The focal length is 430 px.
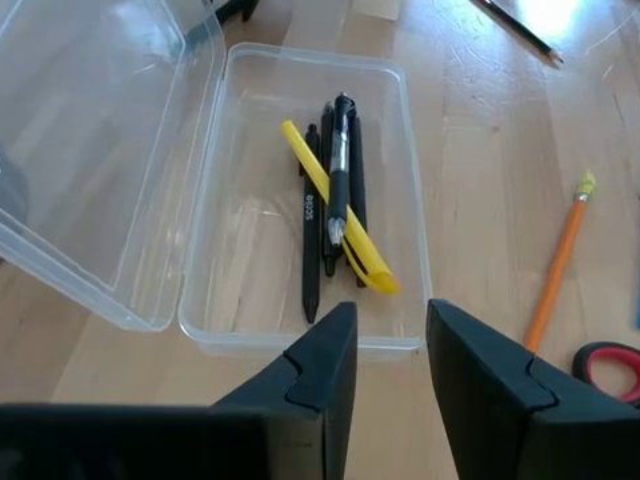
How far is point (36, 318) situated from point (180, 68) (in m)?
0.207

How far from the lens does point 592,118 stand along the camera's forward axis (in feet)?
1.192

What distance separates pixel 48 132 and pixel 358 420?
261 millimetres

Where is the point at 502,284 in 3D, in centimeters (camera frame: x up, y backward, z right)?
(-2.8, -26.3, 11.3)

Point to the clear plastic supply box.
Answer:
(295, 212)

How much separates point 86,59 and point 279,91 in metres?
0.144

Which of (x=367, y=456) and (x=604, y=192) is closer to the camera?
(x=367, y=456)

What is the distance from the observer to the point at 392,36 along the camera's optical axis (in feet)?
1.285

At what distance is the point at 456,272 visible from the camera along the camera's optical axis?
264mm

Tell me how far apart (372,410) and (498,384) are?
0.165 m

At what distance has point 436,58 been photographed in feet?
1.254

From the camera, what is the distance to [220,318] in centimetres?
23.1

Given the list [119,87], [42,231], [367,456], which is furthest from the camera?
[119,87]

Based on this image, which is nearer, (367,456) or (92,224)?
(367,456)

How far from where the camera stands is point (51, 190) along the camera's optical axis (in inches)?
10.31

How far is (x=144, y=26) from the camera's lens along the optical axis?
1.162 feet

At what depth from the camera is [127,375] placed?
0.211 metres

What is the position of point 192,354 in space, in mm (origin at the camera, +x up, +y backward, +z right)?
(-58, -220, -64)
